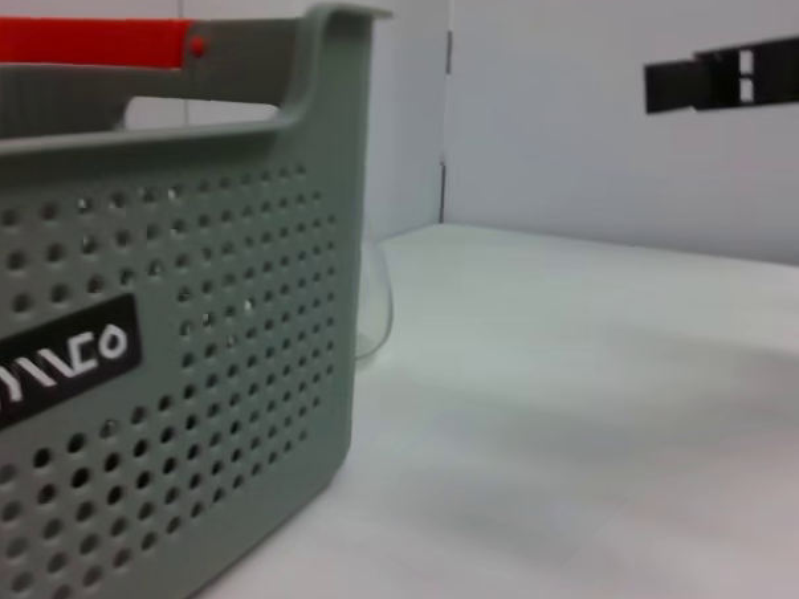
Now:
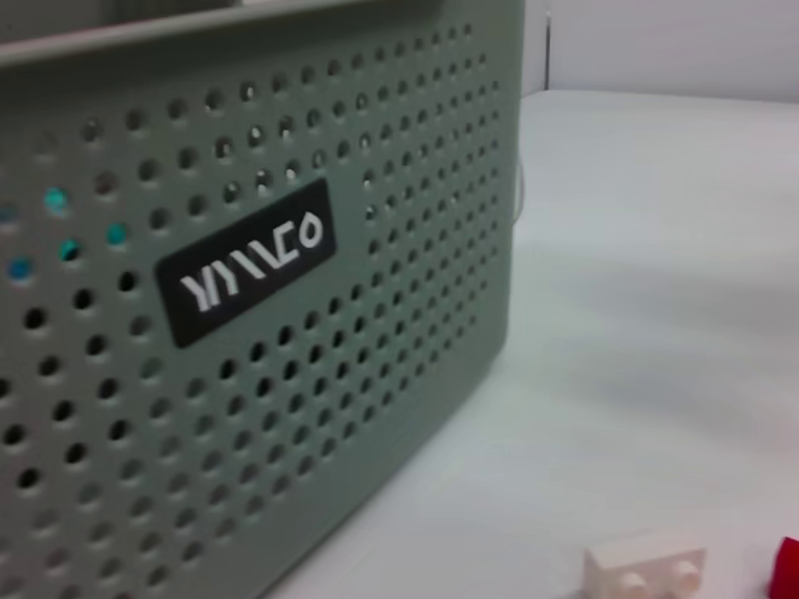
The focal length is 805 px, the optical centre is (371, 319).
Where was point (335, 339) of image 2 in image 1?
[137, 448]
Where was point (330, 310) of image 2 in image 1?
[133, 420]
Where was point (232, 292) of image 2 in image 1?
[15, 397]
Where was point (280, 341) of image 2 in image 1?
[70, 448]
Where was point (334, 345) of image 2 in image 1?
[135, 454]
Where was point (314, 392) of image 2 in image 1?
[108, 501]
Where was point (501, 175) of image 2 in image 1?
[339, 300]
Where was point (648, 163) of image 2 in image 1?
[521, 295]
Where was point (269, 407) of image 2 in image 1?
[52, 514]
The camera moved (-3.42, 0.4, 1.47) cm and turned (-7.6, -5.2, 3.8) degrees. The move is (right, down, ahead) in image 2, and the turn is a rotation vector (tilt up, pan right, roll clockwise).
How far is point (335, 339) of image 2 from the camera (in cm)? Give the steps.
Match in image 1: (137, 448)
Lens distortion: small
With the camera's turn undone = (137, 448) rotated by (7.6, 5.2, -3.8) degrees = (222, 351)
Disparity in x = 222 - 335 = -113 px
Pixels from centre = 222 - 371 = -149 px
Depth = (focal length · move right - pixels from centre · move ahead) / disparity = (805 · (-3.42) - (-149) · 1.47) / (-113) = (-2753.1 - (-219.03)) / (-113) = -2534.07 / (-113) = 22.4 cm
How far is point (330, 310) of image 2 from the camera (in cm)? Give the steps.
Match in image 1: (133, 420)
Lens distortion: small
With the camera's turn undone = (133, 420) rotated by (7.6, 5.2, -3.8) degrees = (216, 324)
Disparity in x = 216 - 330 = -114 px
Pixels from centre = 216 - 371 = -155 px
Depth = (focal length · move right - pixels from centre · move ahead) / disparity = (805 · (-3.42) - (-155) · 1.47) / (-114) = (-2753.1 - (-227.85)) / (-114) = -2525.25 / (-114) = 22.2 cm
